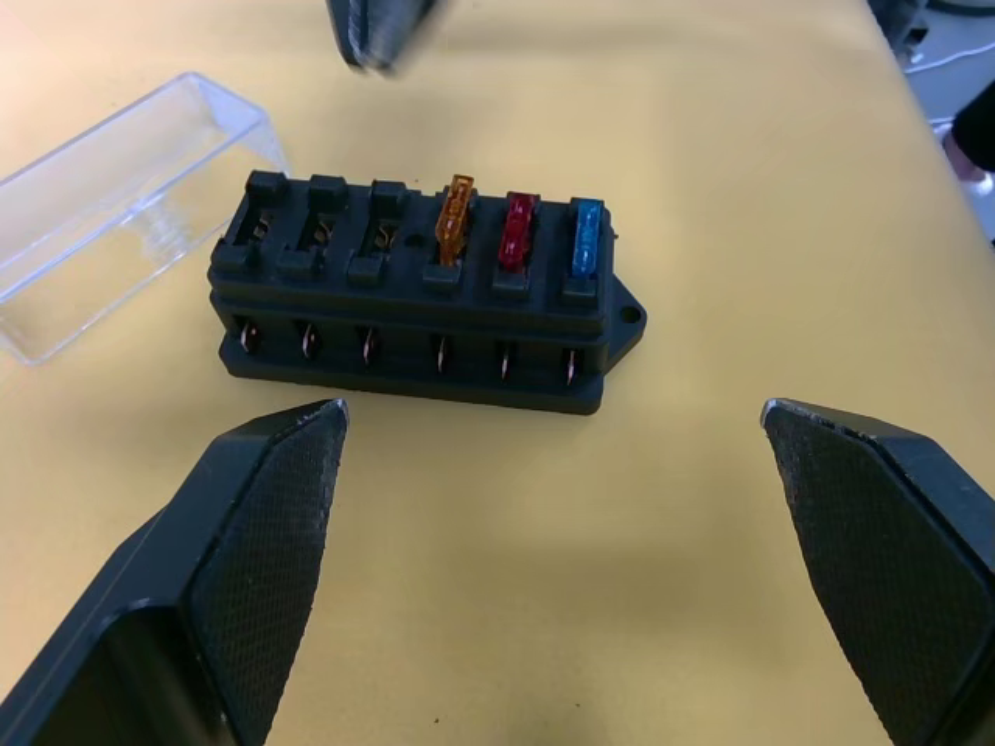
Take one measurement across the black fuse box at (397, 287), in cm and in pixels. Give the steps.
Physical size ≈ 10.2 cm
Opposite edges: (210, 268), (645, 314)
Size in the image = √((645 − 210)² + (314 − 268)²) = 437 px
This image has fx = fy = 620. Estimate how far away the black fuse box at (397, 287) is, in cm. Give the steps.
Distance from the camera = focal length × physical size / size in the image = 620 × 10.2 / 437 = 14.5 cm
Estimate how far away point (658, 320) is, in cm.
15.8
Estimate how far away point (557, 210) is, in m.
0.145
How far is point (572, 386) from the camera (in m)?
0.141
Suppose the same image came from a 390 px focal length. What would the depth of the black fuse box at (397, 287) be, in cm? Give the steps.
Distance from the camera = focal length × physical size / size in the image = 390 × 10.2 / 437 = 9.1 cm
